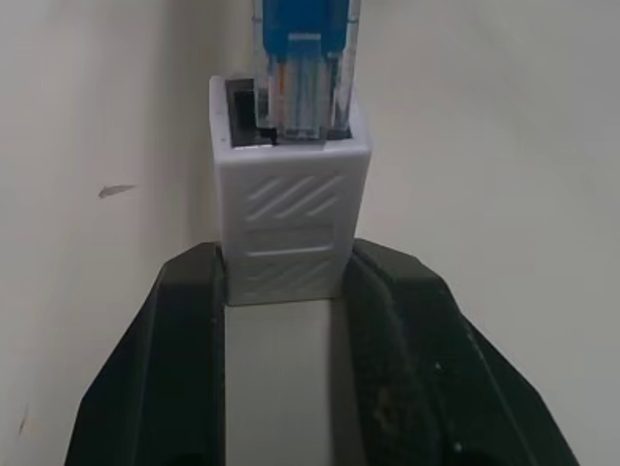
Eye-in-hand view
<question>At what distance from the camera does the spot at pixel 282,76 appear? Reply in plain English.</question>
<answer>7.5 centimeters, roughly.</answer>
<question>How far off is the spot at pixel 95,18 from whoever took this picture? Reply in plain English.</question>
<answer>The camera is 15.0 centimeters from the spot at pixel 95,18.</answer>
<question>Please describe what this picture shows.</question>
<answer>Two dark gripper fingers are at a small white plastic block with an open top, and a clear plug with a blue part is at that opening.</answer>
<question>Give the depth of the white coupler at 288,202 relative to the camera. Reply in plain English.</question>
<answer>Around 8.4 centimeters.</answer>
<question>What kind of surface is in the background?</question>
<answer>It is a plain, pale surface with a few small marks on it.</answer>
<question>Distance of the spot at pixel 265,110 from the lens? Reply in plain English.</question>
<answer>Looks like 7.9 centimeters.</answer>
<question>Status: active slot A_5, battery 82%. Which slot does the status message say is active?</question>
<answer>The active slot is A_5.</answer>
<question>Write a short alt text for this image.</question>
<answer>Dark gripper fingers at a white connector with a clear and blue plug at its top.</answer>
